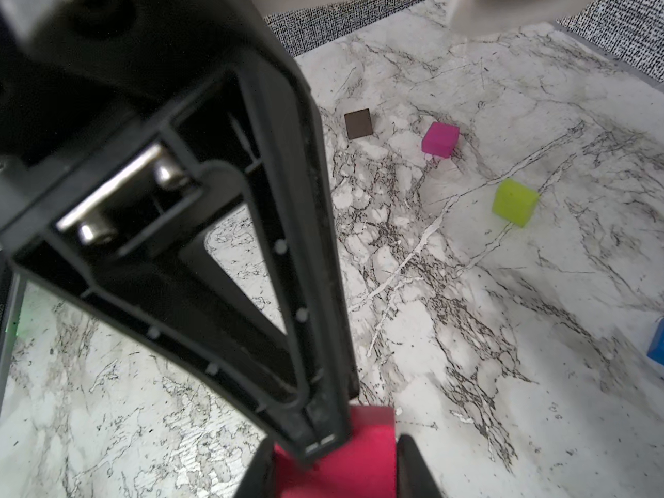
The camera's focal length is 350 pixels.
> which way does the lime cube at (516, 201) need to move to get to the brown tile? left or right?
left
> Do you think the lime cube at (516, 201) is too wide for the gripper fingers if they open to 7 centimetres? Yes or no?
No
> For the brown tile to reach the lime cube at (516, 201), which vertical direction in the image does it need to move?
down
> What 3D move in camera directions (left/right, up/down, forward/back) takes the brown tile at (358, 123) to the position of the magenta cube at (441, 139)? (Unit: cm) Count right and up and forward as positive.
[+8.3, -3.1, -4.5]
